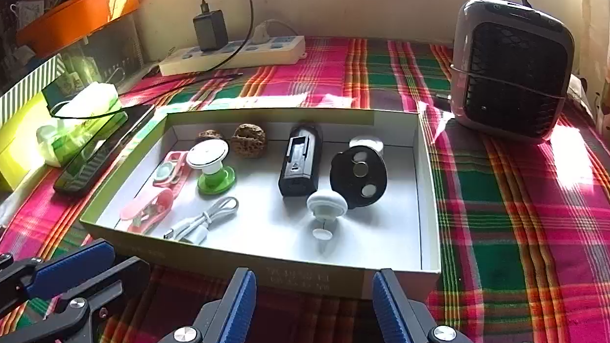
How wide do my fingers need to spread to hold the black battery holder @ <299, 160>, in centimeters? Approximately 2.6 centimeters
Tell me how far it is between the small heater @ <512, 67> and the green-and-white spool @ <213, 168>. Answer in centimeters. Approximately 26.2 centimeters
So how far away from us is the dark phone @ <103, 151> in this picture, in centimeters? Approximately 29.0 centimeters
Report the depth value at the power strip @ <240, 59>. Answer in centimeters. Approximately 41.7 centimeters
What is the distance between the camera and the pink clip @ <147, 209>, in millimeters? Approximately 202 millimeters
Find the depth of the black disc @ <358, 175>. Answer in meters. Approximately 0.199 meters
